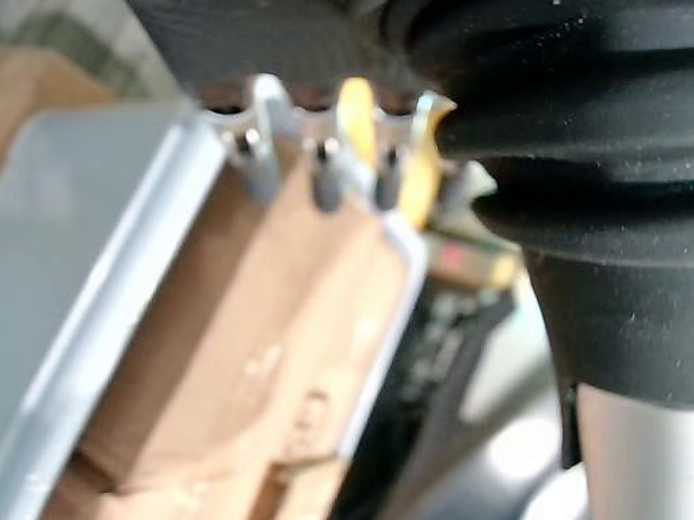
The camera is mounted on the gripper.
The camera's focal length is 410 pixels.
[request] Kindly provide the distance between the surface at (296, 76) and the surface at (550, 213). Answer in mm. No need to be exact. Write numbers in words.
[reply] Sixty-three millimetres
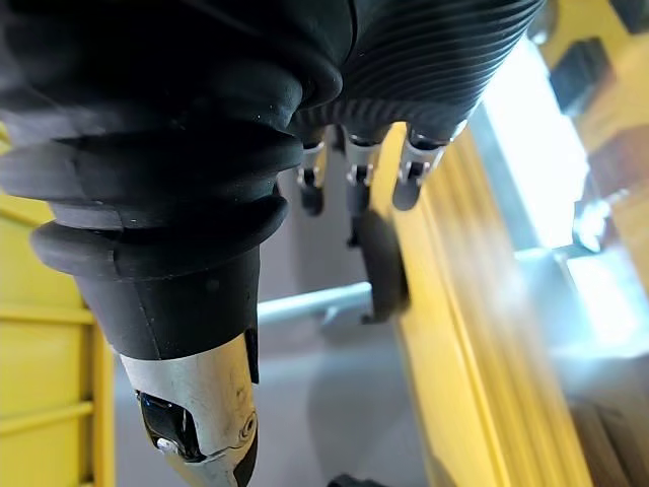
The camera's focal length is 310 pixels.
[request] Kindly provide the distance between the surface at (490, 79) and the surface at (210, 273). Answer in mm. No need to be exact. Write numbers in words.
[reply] Ninety-seven millimetres
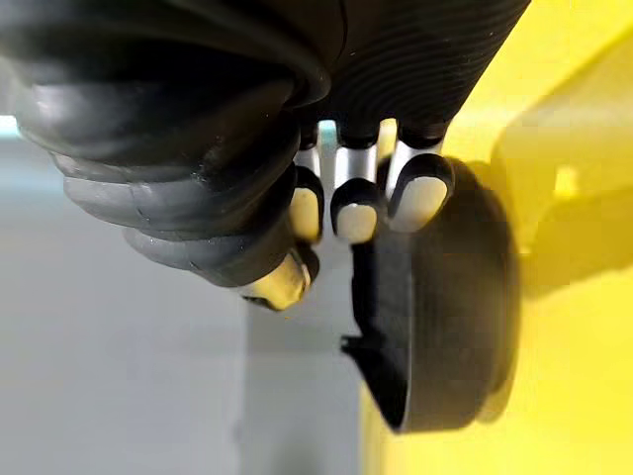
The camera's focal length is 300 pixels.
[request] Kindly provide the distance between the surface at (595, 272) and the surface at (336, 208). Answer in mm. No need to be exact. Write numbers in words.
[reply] One hundred fifty-five millimetres
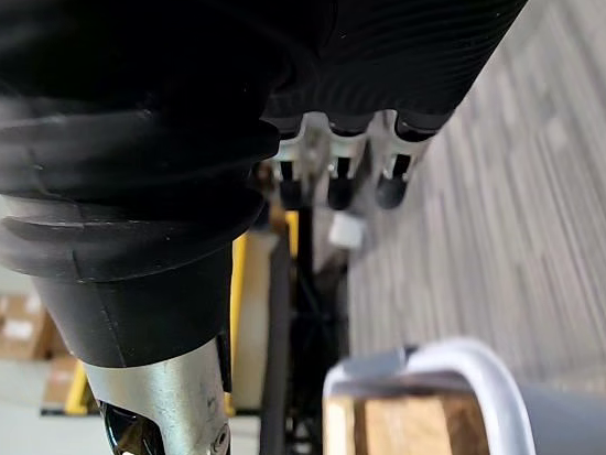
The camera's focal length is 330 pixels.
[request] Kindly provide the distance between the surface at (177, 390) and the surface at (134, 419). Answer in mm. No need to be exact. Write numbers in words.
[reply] Twelve millimetres
